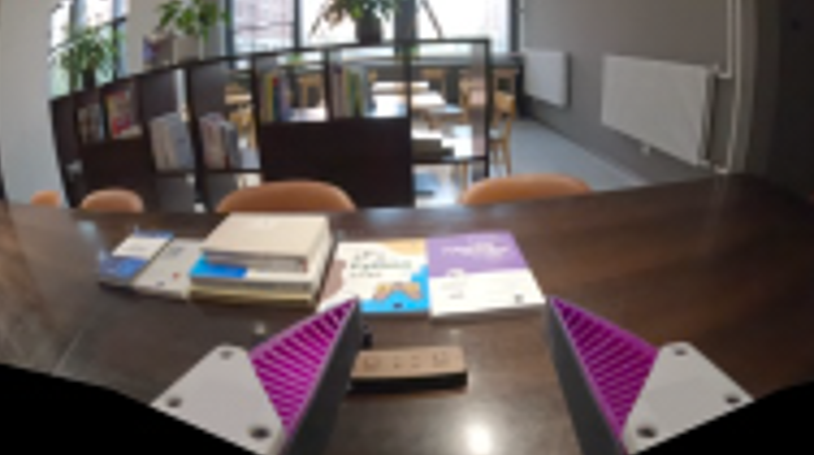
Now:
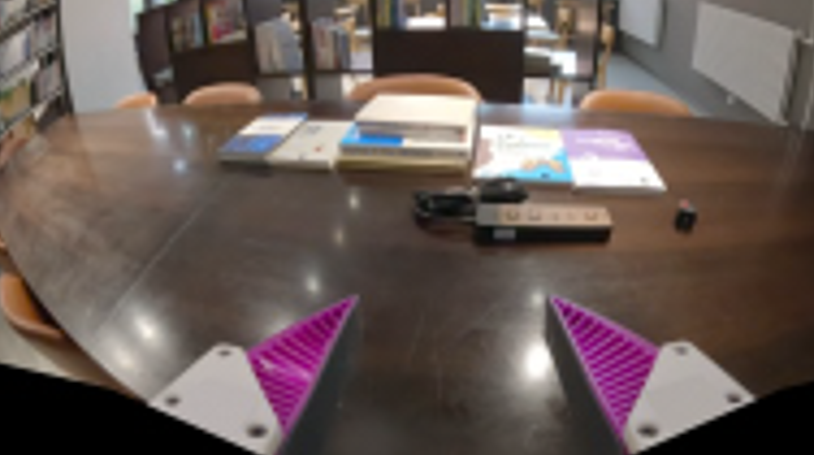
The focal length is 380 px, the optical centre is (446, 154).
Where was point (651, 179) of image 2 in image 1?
[528, 294]
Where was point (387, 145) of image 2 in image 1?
[232, 276]
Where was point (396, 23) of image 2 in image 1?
[279, 117]
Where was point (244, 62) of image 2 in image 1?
[142, 159]
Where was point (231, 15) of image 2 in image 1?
[129, 108]
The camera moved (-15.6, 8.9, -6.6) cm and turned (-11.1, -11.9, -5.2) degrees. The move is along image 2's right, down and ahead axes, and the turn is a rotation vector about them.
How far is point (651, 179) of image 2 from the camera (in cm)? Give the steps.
In image 1: (528, 294)
Lens distortion: too large to triangulate
Depth by eye: about 67.5 cm
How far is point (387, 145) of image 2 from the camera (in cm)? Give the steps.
In image 1: (232, 276)
Lens distortion: too large to triangulate
Depth by eye: about 75.5 cm
